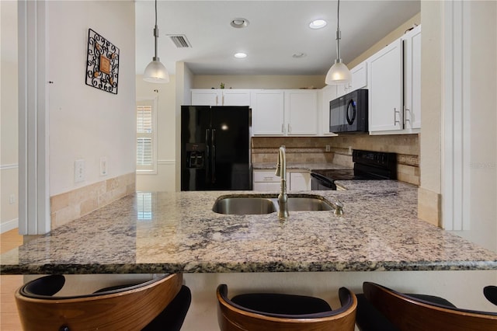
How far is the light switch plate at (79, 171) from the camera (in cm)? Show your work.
Edge pixels: (79, 159), (79, 182)
True size ~ 11.4 cm
Size in the image = 182 - 159 = 23 px
Focal length ~ 270 px
Distance from the camera = focal length * true size / size in the image = 270 * 11.4 / 23 = 133.8 cm
